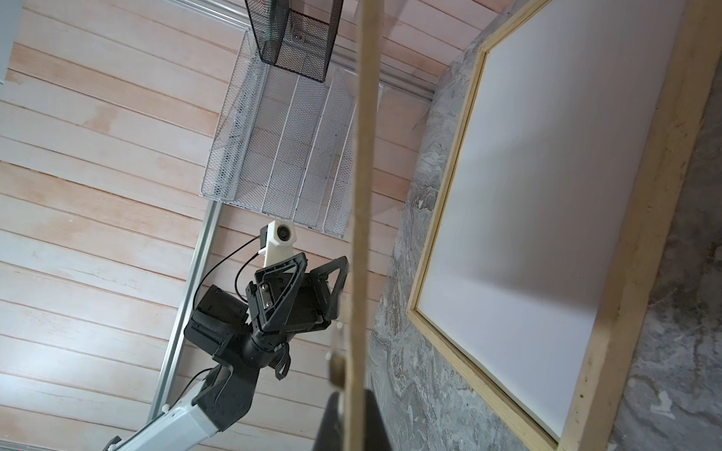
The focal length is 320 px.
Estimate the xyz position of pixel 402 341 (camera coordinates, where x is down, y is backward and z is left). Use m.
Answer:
(0.194, -0.574, -0.072)

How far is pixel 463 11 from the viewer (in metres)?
0.563

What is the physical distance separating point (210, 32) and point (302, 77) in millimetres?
270

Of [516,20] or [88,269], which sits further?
[88,269]

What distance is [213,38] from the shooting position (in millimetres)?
747

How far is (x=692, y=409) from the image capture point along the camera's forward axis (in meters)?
0.181

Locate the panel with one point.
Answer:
(362, 193)

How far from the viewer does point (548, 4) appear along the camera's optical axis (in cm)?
41.4

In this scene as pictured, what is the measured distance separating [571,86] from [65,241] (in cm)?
98.0

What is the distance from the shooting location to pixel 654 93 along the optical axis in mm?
252

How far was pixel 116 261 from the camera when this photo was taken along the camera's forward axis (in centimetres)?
72.8

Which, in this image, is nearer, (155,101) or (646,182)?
(646,182)

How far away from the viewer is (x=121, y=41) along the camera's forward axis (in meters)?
0.712

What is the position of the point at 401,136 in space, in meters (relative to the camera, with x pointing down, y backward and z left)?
(-0.215, -0.834, -0.101)

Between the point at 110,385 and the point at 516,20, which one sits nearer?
the point at 516,20

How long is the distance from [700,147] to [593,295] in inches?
4.39

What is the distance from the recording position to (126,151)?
0.725 meters

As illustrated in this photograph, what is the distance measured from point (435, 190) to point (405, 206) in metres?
0.156
